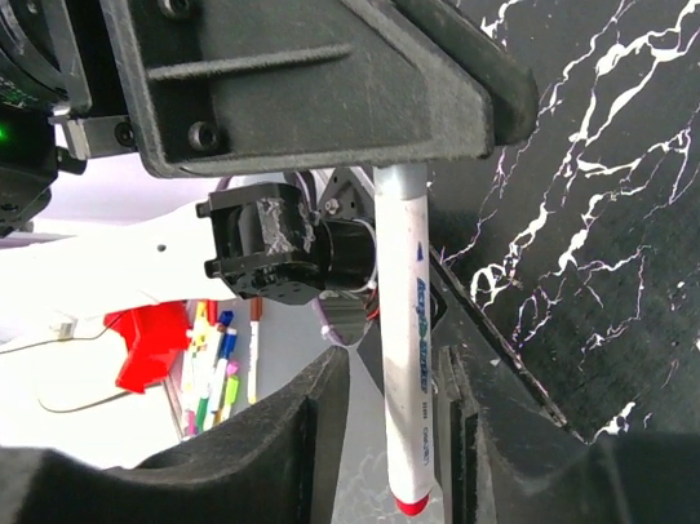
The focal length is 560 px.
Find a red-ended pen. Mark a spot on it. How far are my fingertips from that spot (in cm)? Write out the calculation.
Where the fingertips would meet: at (391, 357), depth: about 14.9 cm
Red-ended pen: at (401, 180), depth: about 12.7 cm
Ahead = object depth - fingertip depth = 12.7 - 14.9 = -2.2 cm
Right of the fingertips: about 0.3 cm
Down from the fingertips: about -4.3 cm
Distance = sqrt(ahead^2 + right^2 + down^2) = sqrt((-2.2)^2 + 0.3^2 + (-4.3)^2) = 4.8 cm
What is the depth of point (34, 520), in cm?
3.8
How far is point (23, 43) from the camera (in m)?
0.168
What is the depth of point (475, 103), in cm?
10.6
